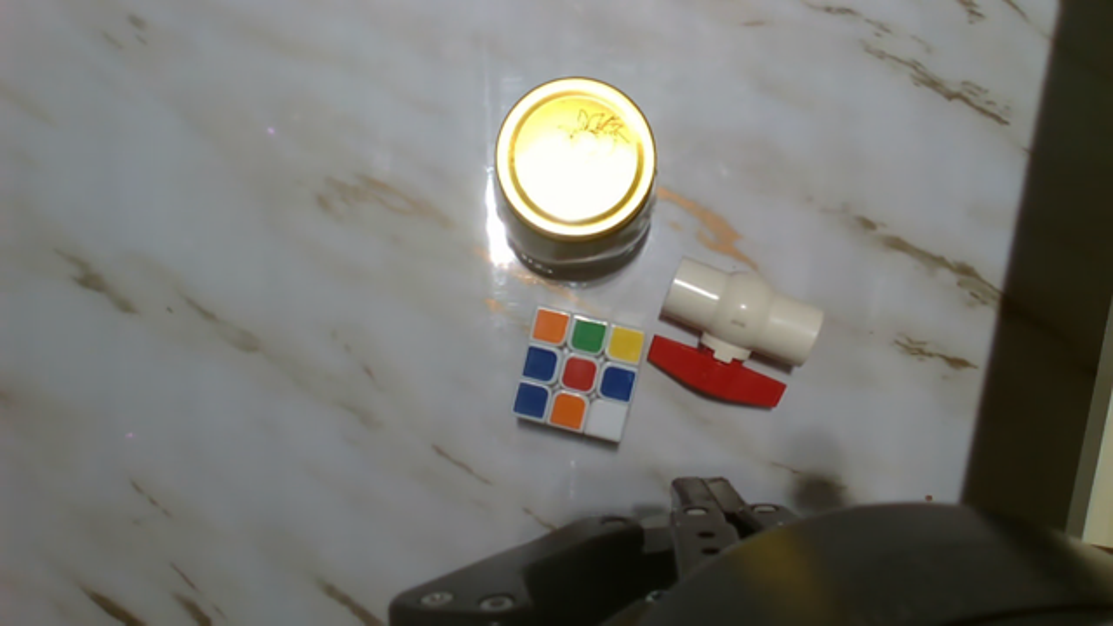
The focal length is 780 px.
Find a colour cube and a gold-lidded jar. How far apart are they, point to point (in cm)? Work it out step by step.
Colour cube: pixel (578, 381), depth ≈ 37.2 cm
Gold-lidded jar: pixel (574, 148), depth ≈ 34.4 cm
Offset in the image plane ≈ 10.4 cm
Depth offset = 37.2 - 34.4 = 2.8 cm
Distance = sqrt(offset in the image plane^2 + depth offset^2) = sqrt(10.4^2 + 2.8^2) = 10.8 cm
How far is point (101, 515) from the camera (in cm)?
42.3
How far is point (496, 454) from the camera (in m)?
0.424
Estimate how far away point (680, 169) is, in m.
0.431
